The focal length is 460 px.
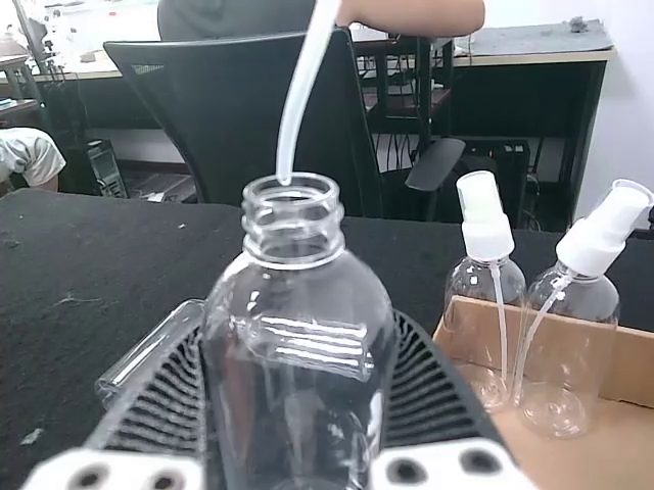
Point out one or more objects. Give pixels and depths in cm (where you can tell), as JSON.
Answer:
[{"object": "box", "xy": [613, 430], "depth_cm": 24.5}, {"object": "open bottle", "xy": [297, 327]}]

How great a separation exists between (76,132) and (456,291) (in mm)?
2118

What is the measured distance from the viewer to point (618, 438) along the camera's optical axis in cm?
24.0

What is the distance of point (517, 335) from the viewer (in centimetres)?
25.5

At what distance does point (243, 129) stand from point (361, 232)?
1.129ft

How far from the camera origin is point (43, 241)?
51.9cm

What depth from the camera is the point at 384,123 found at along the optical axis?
1.453 metres

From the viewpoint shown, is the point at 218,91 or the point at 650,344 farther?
the point at 218,91

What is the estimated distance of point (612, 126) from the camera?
1.549 metres

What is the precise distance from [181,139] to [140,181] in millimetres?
1619

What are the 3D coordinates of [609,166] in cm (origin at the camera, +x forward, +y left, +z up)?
(160.1, -99.5, 24.8)

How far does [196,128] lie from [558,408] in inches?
25.42

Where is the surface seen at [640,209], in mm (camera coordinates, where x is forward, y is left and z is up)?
(192, -132, 12)

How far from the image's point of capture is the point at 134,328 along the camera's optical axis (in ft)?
1.163

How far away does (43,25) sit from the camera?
1905mm

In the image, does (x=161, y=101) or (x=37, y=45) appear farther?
(x=37, y=45)

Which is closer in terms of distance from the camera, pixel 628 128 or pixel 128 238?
pixel 128 238

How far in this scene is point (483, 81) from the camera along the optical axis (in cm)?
176.0
